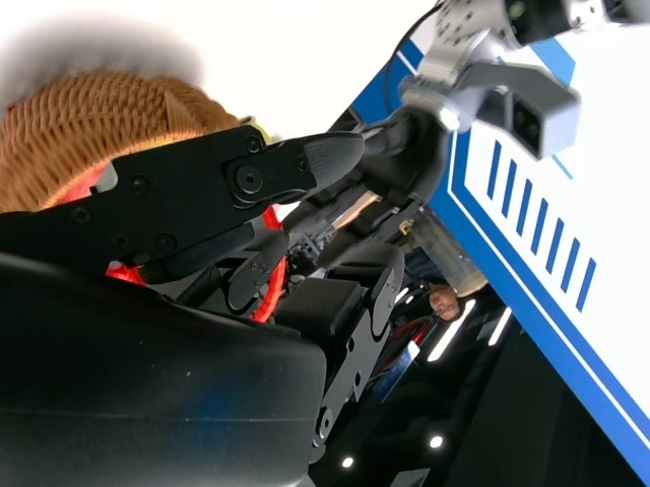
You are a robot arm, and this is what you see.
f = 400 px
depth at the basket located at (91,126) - 261 millimetres.
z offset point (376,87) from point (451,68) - 809 millimetres.
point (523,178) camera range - 1019 millimetres.
